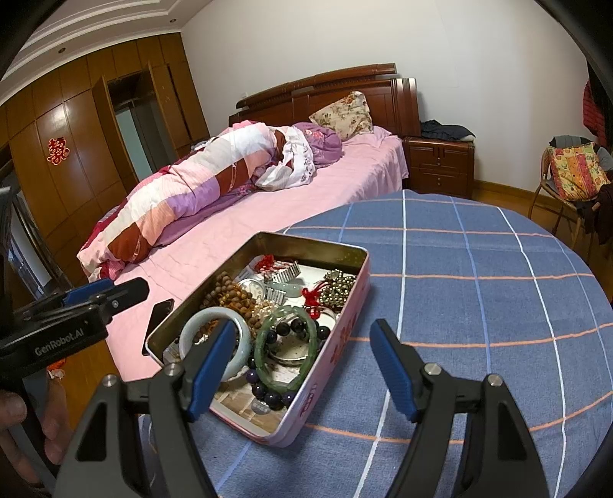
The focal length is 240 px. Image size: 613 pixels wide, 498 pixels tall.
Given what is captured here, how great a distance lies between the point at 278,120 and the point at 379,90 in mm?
1024

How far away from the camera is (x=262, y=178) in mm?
1017

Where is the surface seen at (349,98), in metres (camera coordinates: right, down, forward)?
(0.386, -1.246, 1.445)

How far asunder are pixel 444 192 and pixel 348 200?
3.589 ft

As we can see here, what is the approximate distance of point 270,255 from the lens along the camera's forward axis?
309 millimetres

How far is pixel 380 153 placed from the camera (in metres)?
1.224

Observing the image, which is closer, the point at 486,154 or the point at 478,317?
the point at 478,317

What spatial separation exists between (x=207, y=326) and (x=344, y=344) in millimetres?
135

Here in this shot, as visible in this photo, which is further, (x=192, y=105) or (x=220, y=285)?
(x=192, y=105)

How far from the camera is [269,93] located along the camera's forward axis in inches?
75.10

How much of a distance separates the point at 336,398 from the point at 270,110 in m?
2.461

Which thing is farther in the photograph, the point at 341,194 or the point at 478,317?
the point at 341,194

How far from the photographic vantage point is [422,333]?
191 millimetres

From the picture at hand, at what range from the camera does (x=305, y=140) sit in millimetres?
1114

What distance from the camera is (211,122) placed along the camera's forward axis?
2693mm

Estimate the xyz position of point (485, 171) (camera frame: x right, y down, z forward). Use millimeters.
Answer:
(1579, -761, 1407)

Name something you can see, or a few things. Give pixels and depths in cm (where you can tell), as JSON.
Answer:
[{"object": "green bead bracelet", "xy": [264, 364]}, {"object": "open pink tin", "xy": [337, 345], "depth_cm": 17.9}, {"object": "pale jade bangle", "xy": [245, 345]}, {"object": "blue checked tablecloth", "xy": [479, 268], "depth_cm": 22.2}]

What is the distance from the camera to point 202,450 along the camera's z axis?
13.2 cm
